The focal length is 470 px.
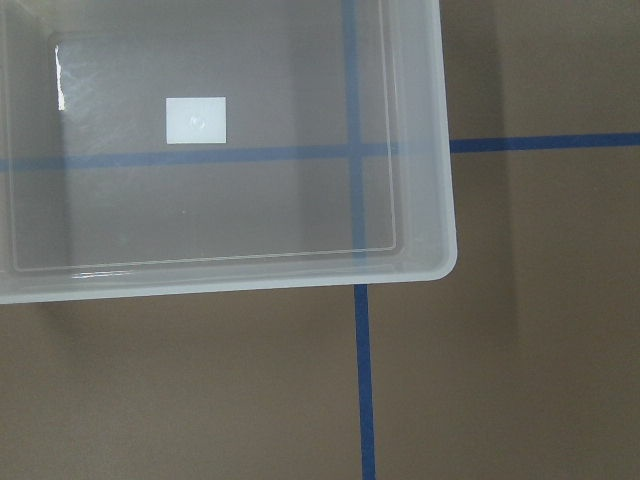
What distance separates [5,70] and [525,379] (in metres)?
0.45

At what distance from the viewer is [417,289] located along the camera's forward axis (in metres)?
0.35

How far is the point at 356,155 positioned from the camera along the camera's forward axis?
0.35 meters

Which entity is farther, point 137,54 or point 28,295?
point 137,54

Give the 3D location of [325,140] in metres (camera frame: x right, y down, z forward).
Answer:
(0.004, -0.077, 0.350)

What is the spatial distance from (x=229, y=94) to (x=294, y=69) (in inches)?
2.06

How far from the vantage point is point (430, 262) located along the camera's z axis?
289 millimetres

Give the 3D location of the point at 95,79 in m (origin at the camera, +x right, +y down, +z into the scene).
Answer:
(-0.169, -0.122, 0.348)

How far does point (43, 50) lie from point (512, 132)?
358 millimetres

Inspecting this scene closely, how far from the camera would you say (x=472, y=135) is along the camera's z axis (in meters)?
0.35

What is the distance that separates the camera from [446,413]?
0.35 meters

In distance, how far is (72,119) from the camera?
0.35 metres

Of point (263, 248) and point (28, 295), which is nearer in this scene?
point (28, 295)

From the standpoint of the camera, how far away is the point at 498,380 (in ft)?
1.15

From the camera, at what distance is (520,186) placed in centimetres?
35.1

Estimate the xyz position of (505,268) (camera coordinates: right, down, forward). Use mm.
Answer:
(139, 19, 351)

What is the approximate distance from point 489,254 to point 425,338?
8.0 cm

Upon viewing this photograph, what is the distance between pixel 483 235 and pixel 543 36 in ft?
0.52

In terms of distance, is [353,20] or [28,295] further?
[353,20]

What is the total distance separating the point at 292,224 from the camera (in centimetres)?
34.9

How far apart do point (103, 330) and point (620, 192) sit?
1.323 ft
